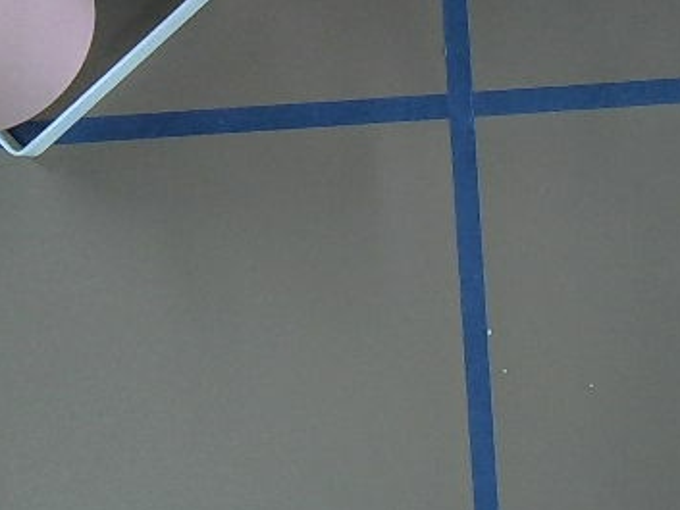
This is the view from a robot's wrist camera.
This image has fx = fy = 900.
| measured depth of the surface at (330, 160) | 35.4 cm. |
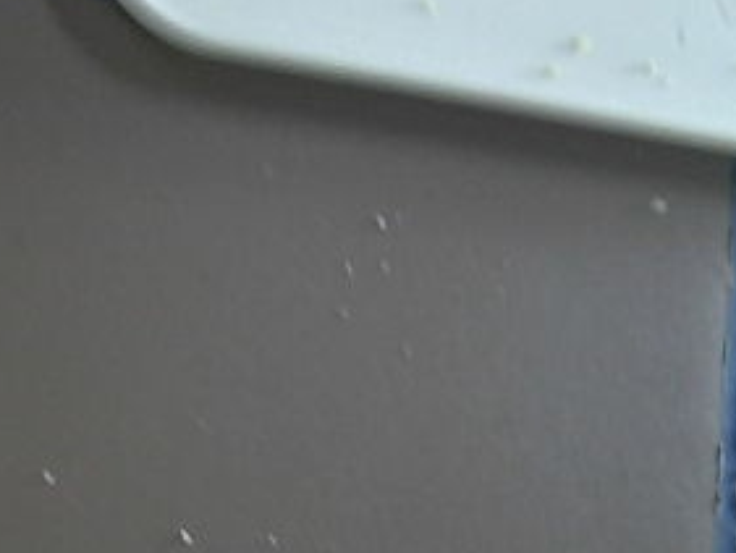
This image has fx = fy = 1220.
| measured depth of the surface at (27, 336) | 24.0 cm. |
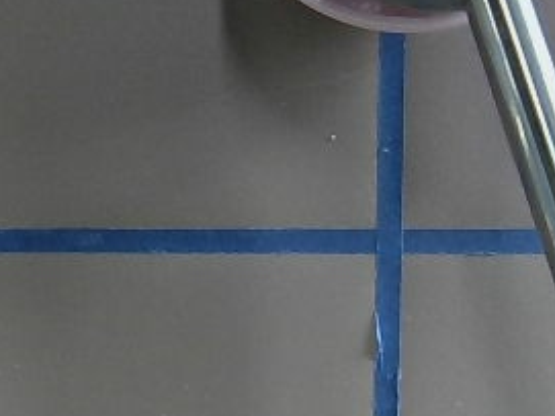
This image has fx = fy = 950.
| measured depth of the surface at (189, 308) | 37.6 cm. |
